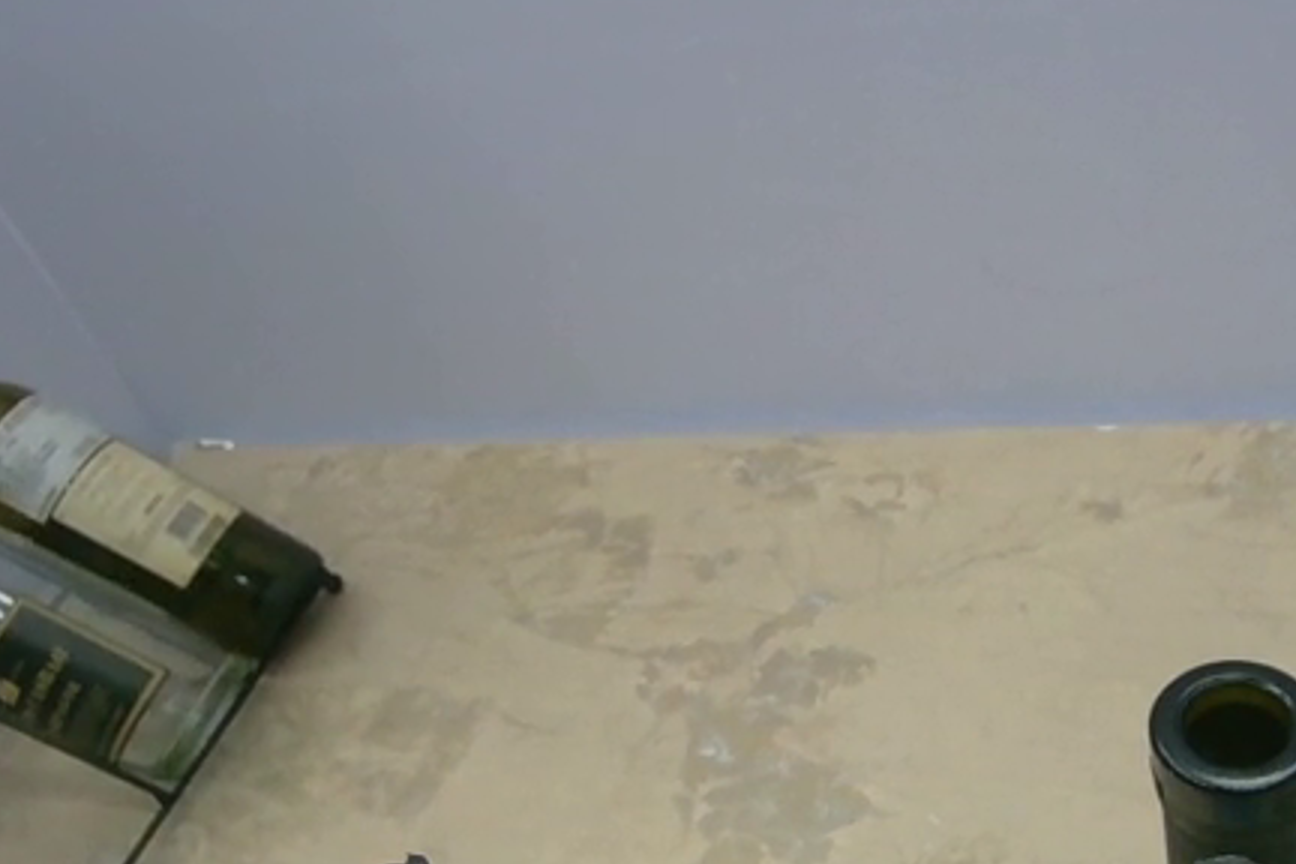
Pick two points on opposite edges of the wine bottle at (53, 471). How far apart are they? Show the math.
Physical size ~ 6.9 cm
Endpoints: (22, 531), (82, 417)
Apparent size = sqrt((82 - 22)**2 + (531 - 417)**2) = 129 px
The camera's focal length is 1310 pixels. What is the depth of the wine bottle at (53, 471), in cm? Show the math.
Distance = focal length * physical size / apparent size = 1310 * 6.9 / 129 = 70.1 cm
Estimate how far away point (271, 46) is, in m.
0.73
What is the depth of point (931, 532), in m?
0.71
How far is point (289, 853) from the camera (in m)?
0.66
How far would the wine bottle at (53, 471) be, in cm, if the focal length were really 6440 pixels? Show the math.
Distance = focal length * physical size / apparent size = 6440 * 6.9 / 129 = 344.5 cm
